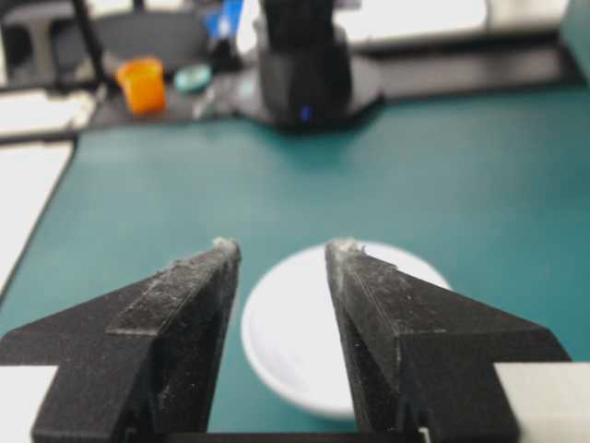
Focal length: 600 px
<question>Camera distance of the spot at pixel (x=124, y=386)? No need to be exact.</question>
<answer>8 centimeters</answer>
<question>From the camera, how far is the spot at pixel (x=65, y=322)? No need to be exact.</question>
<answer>9 centimeters</answer>
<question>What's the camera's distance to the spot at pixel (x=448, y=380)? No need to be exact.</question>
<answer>8 centimeters</answer>
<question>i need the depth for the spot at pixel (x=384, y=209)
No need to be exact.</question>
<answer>60 centimeters</answer>
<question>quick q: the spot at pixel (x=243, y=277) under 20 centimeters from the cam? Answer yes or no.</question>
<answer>no</answer>
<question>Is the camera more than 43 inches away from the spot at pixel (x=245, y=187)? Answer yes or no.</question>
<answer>no</answer>
